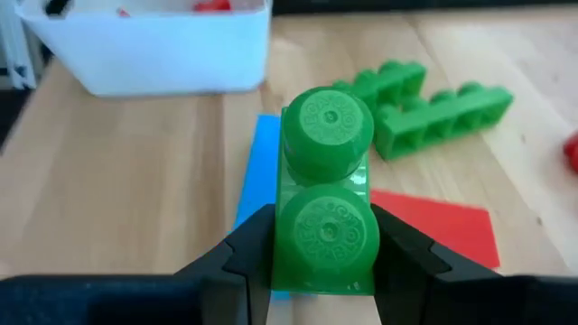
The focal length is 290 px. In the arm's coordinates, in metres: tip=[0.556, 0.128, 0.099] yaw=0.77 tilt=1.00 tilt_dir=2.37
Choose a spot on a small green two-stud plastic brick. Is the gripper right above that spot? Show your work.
Small green two-stud plastic brick: pixel (326, 217)
Where the gripper would land: (318, 213)
Gap right in the picture ≈ 0.000 m
Gap up in the picture ≈ -0.017 m
Picture right, in the arm's axes = (cos(yaw), sin(yaw)) = (cos(0.77), sin(0.77)) = (0.718, 0.696)
Picture up, in the arm's axes = (-sin(yaw), cos(yaw)) = (-0.696, 0.718)
Move = gap right * picture right + gap up * picture up = 0.000 * (0.718, 0.696) + (-0.017) * (-0.696, 0.718) = (0.012, -0.012) m
Goal = tip + move = (0.556, 0.128) + (0.012, -0.012) = (0.568, 0.116) m
Distance to move = sqrt(0.012^2 + (-0.012)^2) = 0.017 m
Lined up (within 0.02 m)? 0.017 < 0.02, so yes
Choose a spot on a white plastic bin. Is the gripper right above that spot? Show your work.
White plastic bin: pixel (144, 41)
Where the gripper would land: (318, 213)
Gap right in the picture ≈ -0.128 m
Gap up in the picture ≈ 0.166 m
Picture right, in the arm's axes = (cos(yaw), sin(yaw)) = (cos(0.77), sin(0.77)) = (0.718, 0.696)
Picture up, in the arm's axes = (-sin(yaw), cos(yaw)) = (-0.696, 0.718)
Move = gap right * picture right + gap up * picture up = -0.128 * (0.718, 0.696) + 0.166 * (-0.696, 0.718) = (-0.207, 0.030) m
Goal = tip + move = (0.556, 0.128) + (-0.207, 0.030) = (0.349, 0.158) m
Distance to move = sqrt((-0.207)^2 + 0.030^2) = 0.209 m
Lined up (within 0.02 m)? 0.209 >= 0.02, so no
